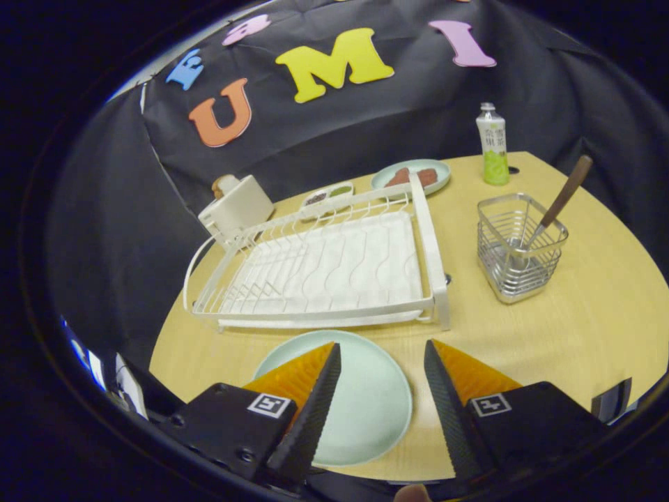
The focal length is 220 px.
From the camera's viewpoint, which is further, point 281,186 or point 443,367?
point 281,186

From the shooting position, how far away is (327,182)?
0.83 m

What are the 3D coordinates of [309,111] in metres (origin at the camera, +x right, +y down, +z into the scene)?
(-0.120, -0.547, 0.633)

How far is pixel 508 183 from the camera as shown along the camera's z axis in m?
0.37

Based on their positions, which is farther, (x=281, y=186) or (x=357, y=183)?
(x=281, y=186)

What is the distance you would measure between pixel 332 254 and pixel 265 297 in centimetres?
15.2

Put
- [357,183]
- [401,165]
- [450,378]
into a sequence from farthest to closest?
[357,183]
[401,165]
[450,378]

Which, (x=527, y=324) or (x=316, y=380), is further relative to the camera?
(x=527, y=324)

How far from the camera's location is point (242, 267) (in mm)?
509

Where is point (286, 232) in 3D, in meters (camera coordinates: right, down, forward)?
(-0.125, -0.053, 0.565)

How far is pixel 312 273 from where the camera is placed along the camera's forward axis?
0.38m

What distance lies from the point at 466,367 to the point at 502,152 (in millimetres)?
463

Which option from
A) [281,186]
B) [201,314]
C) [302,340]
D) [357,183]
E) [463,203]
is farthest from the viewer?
[281,186]

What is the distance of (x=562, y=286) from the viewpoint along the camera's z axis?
16.3 centimetres

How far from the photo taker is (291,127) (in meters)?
0.69

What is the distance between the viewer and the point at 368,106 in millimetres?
588

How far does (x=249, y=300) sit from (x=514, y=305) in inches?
16.83

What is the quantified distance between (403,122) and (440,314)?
715 millimetres

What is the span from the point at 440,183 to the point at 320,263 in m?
0.32

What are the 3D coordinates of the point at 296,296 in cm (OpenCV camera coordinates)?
(-6.4, 8.4, 35.7)

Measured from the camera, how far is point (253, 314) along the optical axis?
0.846ft

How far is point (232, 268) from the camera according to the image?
1.773 feet
